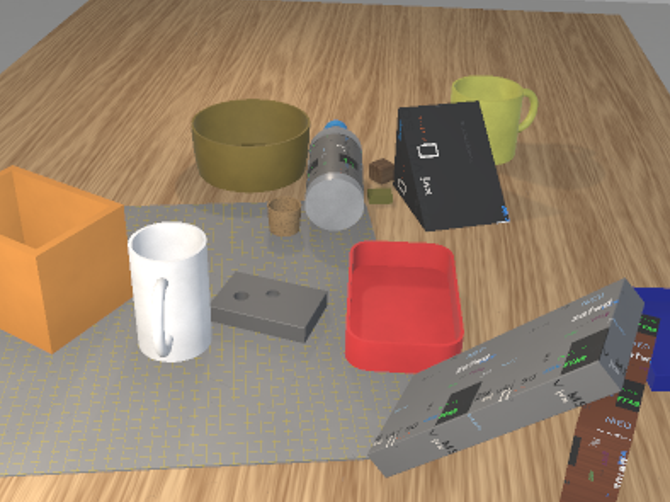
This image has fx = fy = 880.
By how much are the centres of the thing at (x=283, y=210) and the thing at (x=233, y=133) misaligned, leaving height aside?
6.2 inches
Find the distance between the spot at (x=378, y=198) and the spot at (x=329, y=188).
3.9 inches
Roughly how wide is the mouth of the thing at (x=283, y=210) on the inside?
1.3 inches
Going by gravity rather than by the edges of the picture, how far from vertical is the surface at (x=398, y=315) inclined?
90 deg
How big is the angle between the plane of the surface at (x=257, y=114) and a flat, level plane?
87 deg
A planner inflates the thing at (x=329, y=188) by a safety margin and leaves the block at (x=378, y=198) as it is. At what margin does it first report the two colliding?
0.5 inches
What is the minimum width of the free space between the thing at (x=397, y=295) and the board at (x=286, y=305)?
0.7 inches
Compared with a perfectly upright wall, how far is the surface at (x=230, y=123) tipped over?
4 deg
